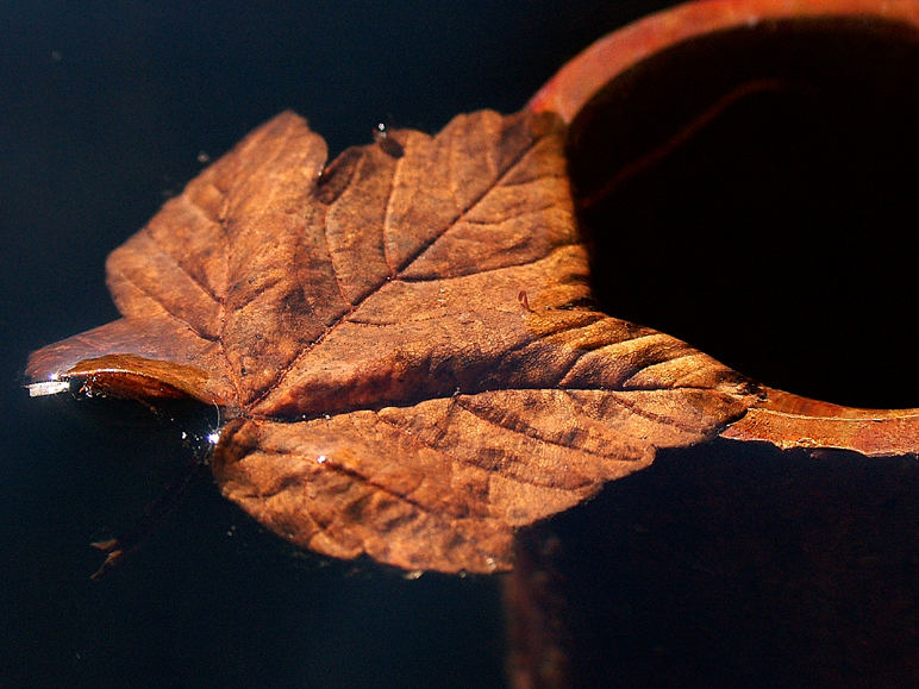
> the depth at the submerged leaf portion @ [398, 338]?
Approx. 0.134 metres
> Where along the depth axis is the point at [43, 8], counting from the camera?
Approx. 0.189 metres
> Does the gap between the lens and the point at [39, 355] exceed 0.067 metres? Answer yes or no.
Yes
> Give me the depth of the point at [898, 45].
Approx. 0.159 metres
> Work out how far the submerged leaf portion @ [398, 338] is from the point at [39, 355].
Approx. 0.053 metres
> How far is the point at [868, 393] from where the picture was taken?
Approx. 0.146 metres
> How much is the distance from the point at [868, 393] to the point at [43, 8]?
Approx. 0.168 metres
